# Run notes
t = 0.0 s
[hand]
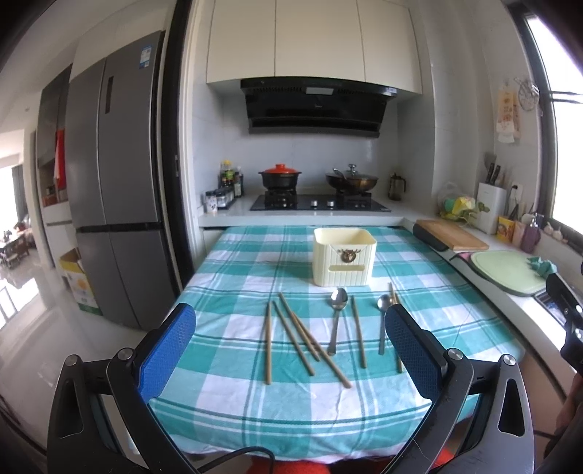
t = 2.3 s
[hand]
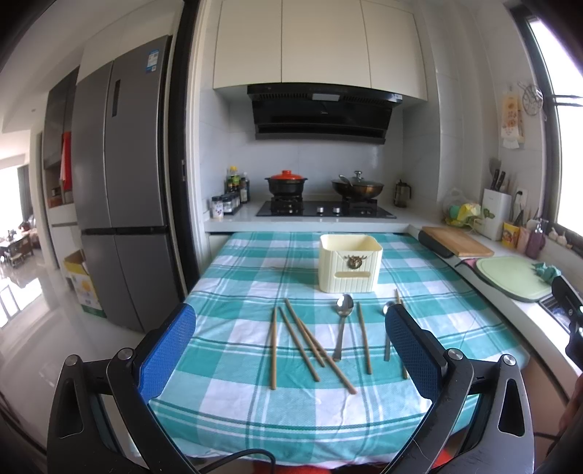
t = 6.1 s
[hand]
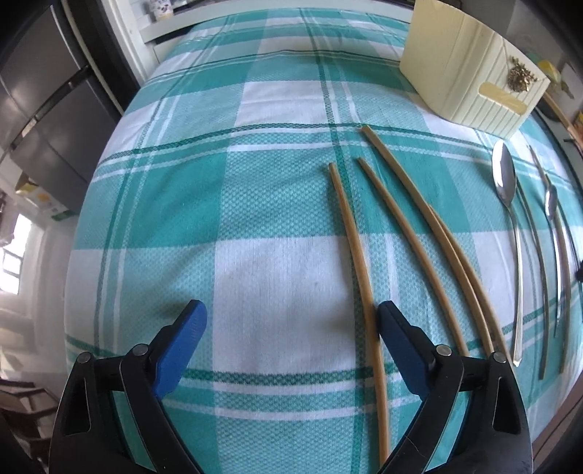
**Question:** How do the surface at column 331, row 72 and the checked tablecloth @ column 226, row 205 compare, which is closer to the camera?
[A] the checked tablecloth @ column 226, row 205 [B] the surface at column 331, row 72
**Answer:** [A] the checked tablecloth @ column 226, row 205

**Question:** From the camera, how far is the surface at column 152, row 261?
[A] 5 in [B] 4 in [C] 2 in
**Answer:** [A] 5 in

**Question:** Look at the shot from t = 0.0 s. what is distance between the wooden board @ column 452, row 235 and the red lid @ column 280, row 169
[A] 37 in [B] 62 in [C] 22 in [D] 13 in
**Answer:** [A] 37 in

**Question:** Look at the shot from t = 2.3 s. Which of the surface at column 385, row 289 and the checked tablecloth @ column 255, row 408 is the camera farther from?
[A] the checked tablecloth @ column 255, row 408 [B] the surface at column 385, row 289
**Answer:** [B] the surface at column 385, row 289

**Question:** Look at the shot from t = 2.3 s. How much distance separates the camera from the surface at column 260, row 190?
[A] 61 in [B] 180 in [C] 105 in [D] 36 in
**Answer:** [A] 61 in

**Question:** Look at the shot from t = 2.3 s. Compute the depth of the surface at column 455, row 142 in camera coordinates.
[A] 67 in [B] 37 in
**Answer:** [B] 37 in

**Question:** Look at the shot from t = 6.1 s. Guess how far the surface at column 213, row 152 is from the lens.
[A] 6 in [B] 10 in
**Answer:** [A] 6 in

